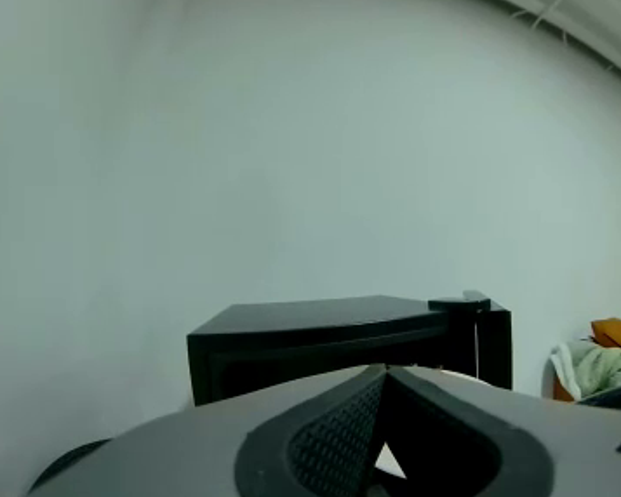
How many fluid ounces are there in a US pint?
There are 16 US fluid ounces in a US pint.

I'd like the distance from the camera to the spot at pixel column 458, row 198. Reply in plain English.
Somewhere near 873 mm.

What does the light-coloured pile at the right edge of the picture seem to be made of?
Fabric or cloth

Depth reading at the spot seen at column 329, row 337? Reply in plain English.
Approximately 303 mm.

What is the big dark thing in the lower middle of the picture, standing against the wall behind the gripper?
It is a black, box-shaped object with a flat top, possibly an appliance or a piece of furniture.

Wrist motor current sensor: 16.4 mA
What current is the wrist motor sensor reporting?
The wrist motor sensor is reporting 16.4 mA.

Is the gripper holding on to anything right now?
Nothing that can be seen

